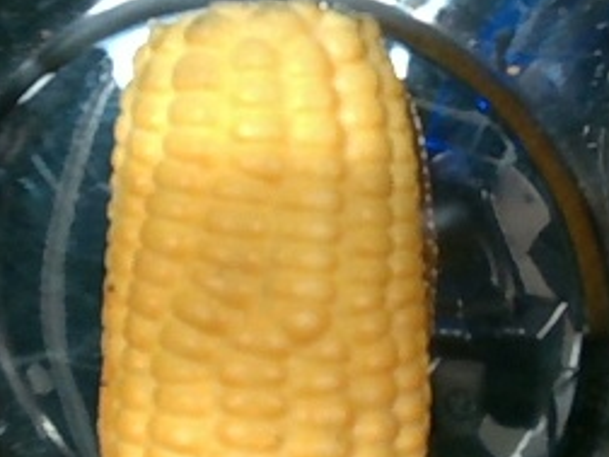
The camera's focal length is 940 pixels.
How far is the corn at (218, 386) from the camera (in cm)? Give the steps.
True size ≈ 4.2 cm
Edge pixels: (103, 384), (427, 391)
Apparent size = √((427 − 103)² + (391 − 384)²) = 324 px
Distance = focal length × true size / apparent size = 940 × 4.2 / 324 = 12.2 cm
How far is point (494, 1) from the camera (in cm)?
19.1
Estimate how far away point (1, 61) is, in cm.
19.9
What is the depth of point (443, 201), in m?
0.200
